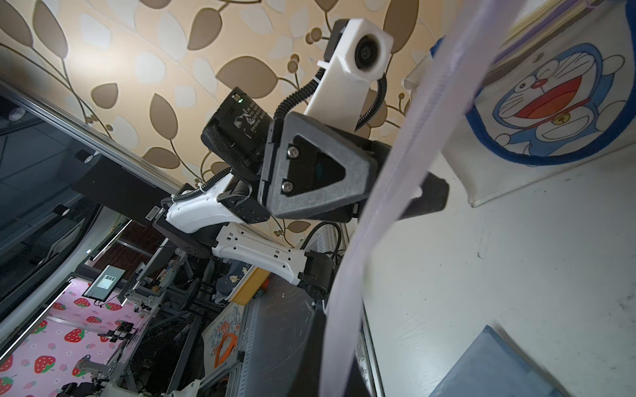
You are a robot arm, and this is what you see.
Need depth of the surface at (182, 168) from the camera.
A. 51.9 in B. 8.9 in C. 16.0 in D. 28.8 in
D.
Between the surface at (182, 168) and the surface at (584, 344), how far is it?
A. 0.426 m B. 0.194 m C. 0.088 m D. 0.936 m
D.
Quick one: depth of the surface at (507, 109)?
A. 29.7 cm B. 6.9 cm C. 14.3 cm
A.
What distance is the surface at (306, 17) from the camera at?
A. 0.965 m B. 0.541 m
B.
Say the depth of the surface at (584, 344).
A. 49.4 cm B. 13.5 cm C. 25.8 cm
C.
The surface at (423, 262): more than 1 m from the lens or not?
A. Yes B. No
B.
